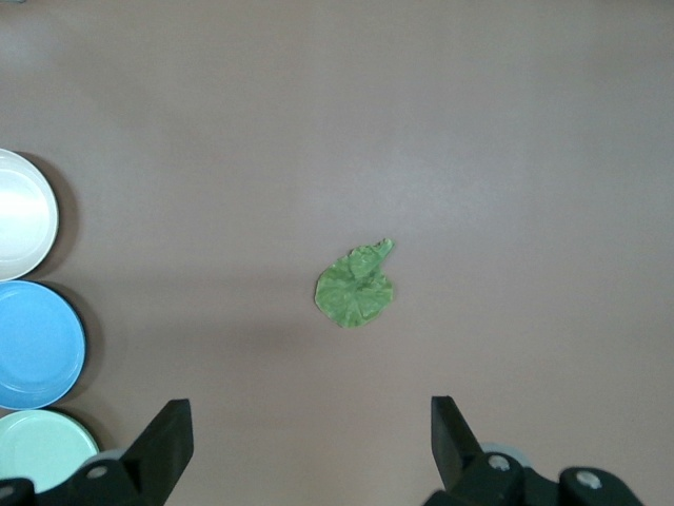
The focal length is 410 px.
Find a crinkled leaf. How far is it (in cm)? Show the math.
Location: (354, 290)
Opposite edges: (341, 257), (383, 308)
Apparent span = sqrt((383 - 341)^2 + (308 - 257)^2) = 66 px
Actual span: about 10.1 cm
Distance = focal length * actual span / apparent span = 410 * 10.1 / 66 = 62.7 cm
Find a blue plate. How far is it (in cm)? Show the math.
Location: (40, 327)
Opposite edges: (42, 286), (42, 406)
Apparent span = 406 - 286 = 120 px
Actual span: about 18.2 cm
Distance = focal length * actual span / apparent span = 410 * 18.2 / 120 = 62.2 cm
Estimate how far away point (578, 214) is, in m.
0.604
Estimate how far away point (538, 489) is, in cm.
10.0
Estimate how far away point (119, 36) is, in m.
0.596
